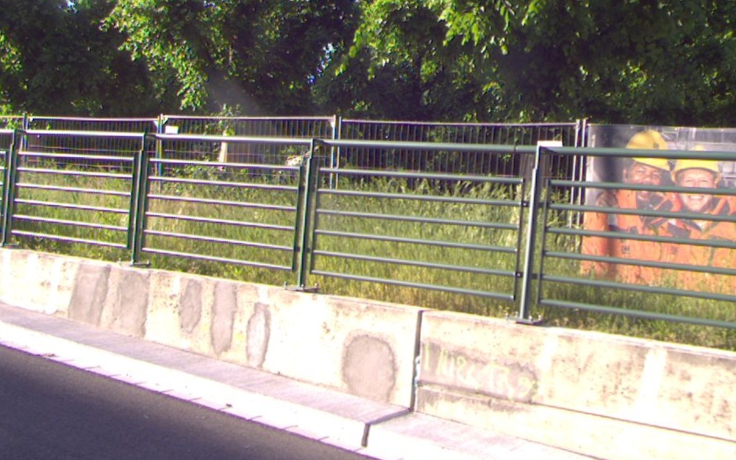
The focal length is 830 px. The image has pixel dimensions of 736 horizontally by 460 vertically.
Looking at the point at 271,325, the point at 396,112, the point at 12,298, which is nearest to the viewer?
the point at 271,325

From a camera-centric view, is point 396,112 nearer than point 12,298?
No

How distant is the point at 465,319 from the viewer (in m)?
5.86

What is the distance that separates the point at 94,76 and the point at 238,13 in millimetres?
4255

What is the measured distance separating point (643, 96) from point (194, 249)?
12383 millimetres

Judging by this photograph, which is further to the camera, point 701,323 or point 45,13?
point 45,13

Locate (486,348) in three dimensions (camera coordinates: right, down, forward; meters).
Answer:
(0.84, 0.80, 5.77)

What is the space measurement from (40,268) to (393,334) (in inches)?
163

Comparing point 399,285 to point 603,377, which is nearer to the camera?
point 603,377

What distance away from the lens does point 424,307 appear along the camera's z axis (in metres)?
6.93

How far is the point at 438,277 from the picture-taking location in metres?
7.05

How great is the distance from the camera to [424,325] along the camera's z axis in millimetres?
6050

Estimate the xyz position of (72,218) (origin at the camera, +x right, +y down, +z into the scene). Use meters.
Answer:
(-3.15, -0.12, 9.19)

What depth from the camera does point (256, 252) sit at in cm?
805

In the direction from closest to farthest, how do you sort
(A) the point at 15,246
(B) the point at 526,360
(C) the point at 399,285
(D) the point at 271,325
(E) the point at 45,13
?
(B) the point at 526,360 → (C) the point at 399,285 → (D) the point at 271,325 → (A) the point at 15,246 → (E) the point at 45,13

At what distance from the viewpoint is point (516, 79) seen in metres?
14.7

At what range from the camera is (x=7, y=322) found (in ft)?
26.1

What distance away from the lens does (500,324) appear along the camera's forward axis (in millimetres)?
5757

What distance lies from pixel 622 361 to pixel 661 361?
0.25 m

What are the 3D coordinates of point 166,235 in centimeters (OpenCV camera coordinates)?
(-183, 5, 777)

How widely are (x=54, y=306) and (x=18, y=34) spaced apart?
45.1 feet

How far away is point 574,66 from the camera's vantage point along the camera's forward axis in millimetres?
14136

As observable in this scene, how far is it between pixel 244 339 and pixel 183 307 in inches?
28.4
